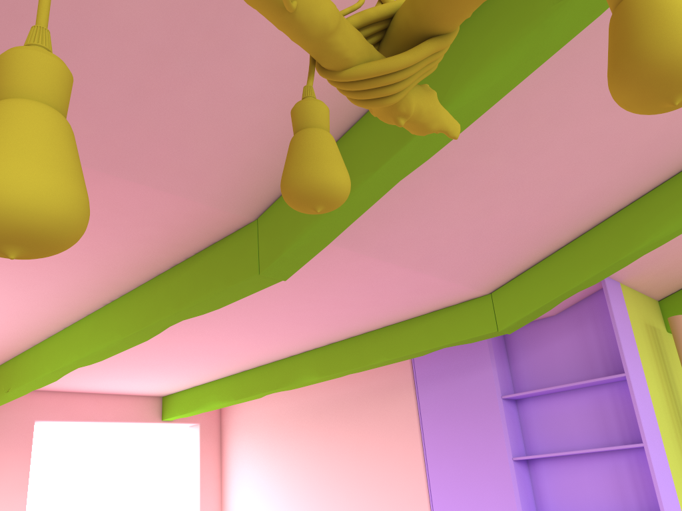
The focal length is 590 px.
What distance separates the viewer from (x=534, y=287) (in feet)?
12.6

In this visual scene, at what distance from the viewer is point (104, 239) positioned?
2.74 meters

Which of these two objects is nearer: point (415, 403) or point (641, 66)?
point (641, 66)

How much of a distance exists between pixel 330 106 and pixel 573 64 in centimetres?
102

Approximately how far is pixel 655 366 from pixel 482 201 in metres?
2.53

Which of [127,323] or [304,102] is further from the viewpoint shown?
[127,323]

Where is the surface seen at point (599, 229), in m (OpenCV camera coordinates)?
(1.59, -0.20, 3.63)

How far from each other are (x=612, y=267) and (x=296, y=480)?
157 inches

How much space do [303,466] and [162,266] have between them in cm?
370

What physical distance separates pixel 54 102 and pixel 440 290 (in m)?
3.56

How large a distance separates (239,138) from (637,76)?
183 centimetres

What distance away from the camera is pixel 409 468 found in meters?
5.19

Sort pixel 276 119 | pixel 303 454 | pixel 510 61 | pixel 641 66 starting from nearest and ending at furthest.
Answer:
pixel 641 66 → pixel 510 61 → pixel 276 119 → pixel 303 454

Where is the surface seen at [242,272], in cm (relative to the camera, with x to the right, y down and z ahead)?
(-44, 5, 267)

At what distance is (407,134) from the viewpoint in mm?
2124

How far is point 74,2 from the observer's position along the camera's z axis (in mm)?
1651

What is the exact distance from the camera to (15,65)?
468 millimetres

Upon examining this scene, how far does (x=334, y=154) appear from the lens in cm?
84

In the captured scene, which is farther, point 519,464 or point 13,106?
point 519,464

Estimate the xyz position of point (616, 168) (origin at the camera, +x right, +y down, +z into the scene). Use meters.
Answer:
(1.47, -0.50, 3.16)

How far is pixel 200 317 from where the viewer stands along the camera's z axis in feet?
13.2

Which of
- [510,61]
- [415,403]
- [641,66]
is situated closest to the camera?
[641,66]

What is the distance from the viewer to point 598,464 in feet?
14.2
